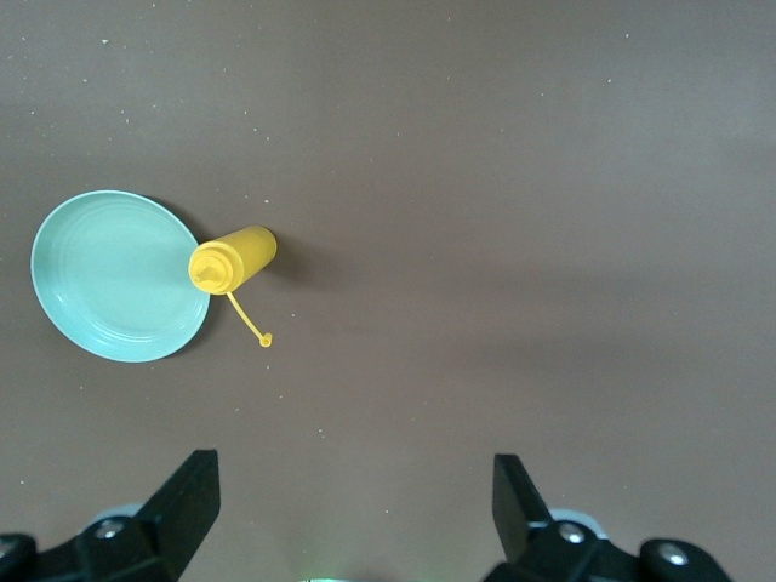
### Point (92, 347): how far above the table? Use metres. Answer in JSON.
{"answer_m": 0.022}

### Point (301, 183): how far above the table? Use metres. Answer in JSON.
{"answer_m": 0.000}

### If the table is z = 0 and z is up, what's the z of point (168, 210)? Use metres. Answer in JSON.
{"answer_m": 0.029}

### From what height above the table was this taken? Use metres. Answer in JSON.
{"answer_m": 0.538}

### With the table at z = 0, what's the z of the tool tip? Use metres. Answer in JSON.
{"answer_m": 0.395}

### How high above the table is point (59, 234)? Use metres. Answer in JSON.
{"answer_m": 0.018}

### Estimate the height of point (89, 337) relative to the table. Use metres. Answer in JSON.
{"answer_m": 0.018}

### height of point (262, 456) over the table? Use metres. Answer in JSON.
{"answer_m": 0.000}

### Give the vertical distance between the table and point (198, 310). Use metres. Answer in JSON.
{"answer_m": 0.021}

